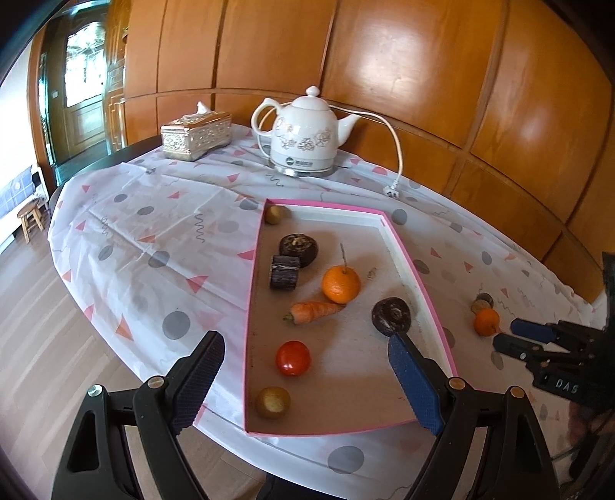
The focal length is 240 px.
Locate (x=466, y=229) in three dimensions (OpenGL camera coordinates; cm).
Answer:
(33.3, 8.1, -40.4)

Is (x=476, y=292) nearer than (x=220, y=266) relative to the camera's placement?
No

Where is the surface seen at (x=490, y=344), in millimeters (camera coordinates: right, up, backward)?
(260, -107, -246)

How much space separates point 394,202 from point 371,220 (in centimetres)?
8.3

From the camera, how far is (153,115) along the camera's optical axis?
0.74 metres

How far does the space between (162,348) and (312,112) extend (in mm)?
468

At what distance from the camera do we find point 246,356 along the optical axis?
6.58 inches

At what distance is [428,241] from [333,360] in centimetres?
29.7

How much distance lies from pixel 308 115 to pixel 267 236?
281 mm

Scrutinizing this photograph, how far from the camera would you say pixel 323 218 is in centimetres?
35.9

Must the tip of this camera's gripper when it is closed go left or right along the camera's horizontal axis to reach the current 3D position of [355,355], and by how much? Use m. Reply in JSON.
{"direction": "right", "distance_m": 0.048}

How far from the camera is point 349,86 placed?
444 mm

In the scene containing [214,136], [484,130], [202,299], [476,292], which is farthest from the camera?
[214,136]

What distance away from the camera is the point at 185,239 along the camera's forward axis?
0.29m

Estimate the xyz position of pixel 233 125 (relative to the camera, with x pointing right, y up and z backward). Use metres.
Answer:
(-0.228, 0.449, -0.623)

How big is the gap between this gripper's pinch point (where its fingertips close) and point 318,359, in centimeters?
8.8

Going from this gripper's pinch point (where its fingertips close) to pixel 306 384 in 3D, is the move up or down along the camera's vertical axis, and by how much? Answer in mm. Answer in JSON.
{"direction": "down", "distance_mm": 65}

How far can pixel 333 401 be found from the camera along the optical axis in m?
0.18

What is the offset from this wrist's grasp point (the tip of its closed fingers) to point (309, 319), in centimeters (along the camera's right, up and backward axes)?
(0.4, -1.3, -8.7)

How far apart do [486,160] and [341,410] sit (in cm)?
59.5

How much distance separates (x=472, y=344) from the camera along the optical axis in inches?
9.48

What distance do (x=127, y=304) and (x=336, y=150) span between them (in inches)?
18.98

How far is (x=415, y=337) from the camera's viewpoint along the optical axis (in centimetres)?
23.2

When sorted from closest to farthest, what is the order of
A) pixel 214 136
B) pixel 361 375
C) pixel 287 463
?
pixel 287 463 < pixel 361 375 < pixel 214 136

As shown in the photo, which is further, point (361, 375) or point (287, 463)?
point (361, 375)

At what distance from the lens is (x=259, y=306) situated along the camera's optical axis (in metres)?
0.23

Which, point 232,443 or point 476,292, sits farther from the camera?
point 476,292
